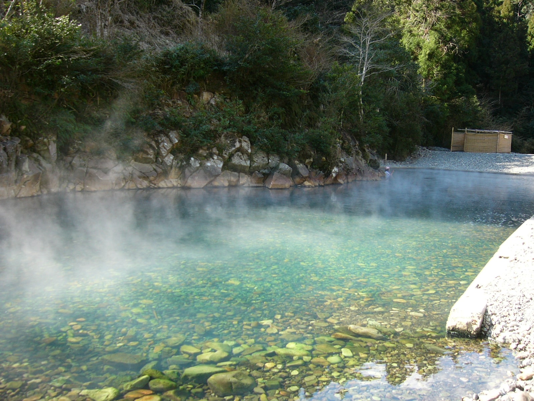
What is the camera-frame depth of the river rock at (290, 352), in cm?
298.0
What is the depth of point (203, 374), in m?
2.70
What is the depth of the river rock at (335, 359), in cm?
290.4
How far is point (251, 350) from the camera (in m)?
3.02
